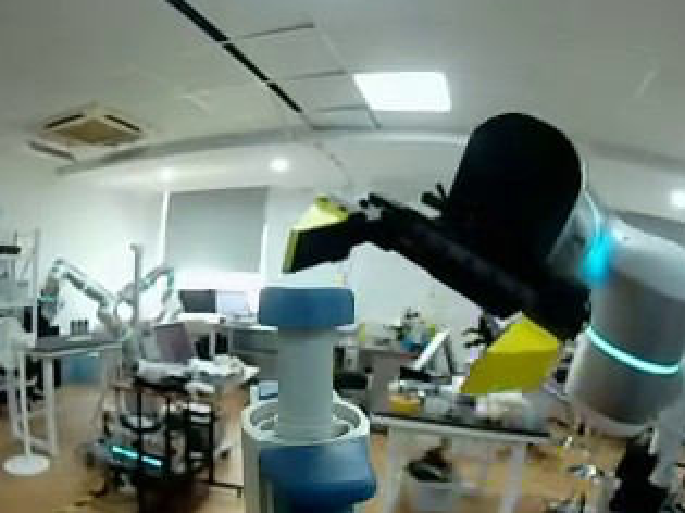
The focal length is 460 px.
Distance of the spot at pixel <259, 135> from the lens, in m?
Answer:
4.115
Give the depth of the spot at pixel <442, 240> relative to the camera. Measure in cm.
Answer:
24.6
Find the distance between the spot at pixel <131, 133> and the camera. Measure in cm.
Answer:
385.1
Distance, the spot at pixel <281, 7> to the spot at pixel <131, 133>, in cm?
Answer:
235.6
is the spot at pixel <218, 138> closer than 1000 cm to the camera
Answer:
Yes
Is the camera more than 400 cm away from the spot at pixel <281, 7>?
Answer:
No
